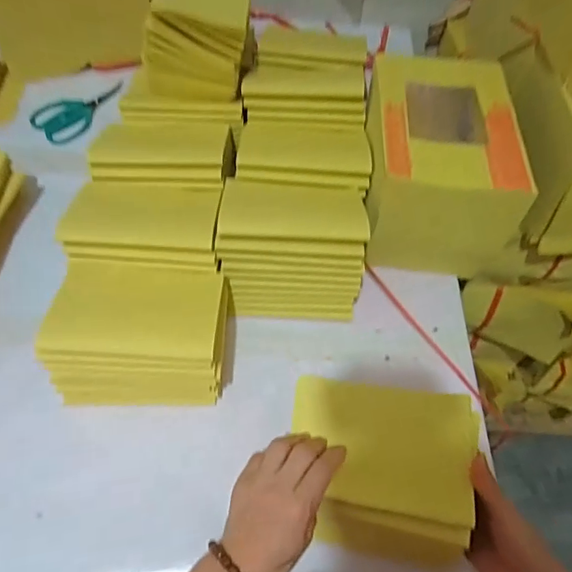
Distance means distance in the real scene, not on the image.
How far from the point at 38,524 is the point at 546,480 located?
144.0cm

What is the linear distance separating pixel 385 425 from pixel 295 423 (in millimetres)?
84

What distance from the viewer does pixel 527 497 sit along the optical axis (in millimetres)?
1404

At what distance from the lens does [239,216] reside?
53.9 cm

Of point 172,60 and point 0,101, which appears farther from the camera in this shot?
point 0,101

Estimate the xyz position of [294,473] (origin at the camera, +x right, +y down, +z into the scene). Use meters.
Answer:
(0.007, 0.149, 0.375)

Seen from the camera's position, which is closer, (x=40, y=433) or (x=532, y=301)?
(x=40, y=433)

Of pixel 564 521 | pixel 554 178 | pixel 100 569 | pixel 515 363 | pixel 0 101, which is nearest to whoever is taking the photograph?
pixel 100 569

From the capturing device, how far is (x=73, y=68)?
2.622ft

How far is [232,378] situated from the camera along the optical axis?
0.532 m

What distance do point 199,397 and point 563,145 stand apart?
49.0cm

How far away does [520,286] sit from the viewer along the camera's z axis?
2.529ft

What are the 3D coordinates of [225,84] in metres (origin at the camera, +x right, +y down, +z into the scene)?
(-0.079, -0.263, 0.613)

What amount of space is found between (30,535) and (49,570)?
36 millimetres

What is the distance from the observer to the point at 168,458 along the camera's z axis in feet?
1.608

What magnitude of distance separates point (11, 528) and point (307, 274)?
381 millimetres

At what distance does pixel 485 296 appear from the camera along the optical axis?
2.631 ft

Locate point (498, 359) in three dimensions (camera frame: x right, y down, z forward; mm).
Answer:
(475, 165, 1050)

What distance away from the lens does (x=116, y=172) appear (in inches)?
23.61

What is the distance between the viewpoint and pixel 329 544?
1.409 feet

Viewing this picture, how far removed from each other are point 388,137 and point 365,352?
9.68 inches

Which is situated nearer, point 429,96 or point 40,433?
point 40,433

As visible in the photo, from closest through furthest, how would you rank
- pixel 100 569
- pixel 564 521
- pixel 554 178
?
pixel 100 569 → pixel 554 178 → pixel 564 521
